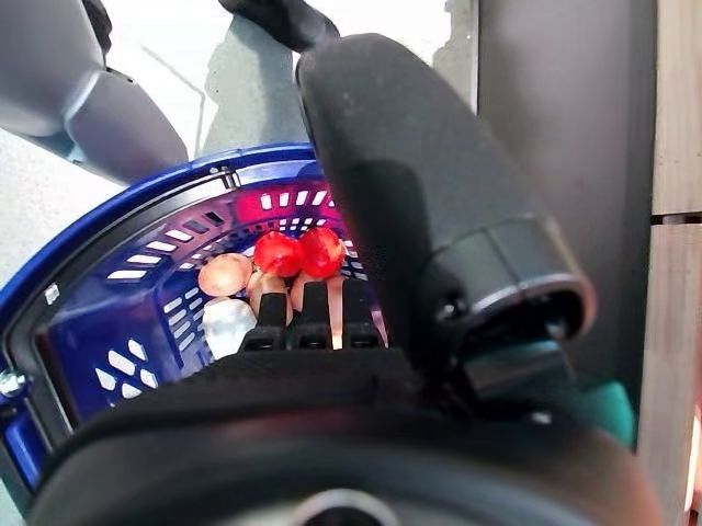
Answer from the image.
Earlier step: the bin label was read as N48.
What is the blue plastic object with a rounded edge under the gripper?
A basket
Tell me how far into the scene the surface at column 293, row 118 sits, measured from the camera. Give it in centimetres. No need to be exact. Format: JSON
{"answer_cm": 56}
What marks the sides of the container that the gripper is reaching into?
Its sides have rows of cut-out slots and holes.
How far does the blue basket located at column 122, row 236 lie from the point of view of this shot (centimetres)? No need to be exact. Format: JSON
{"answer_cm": 18}
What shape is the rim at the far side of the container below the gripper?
The rim is curved.
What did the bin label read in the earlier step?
N48
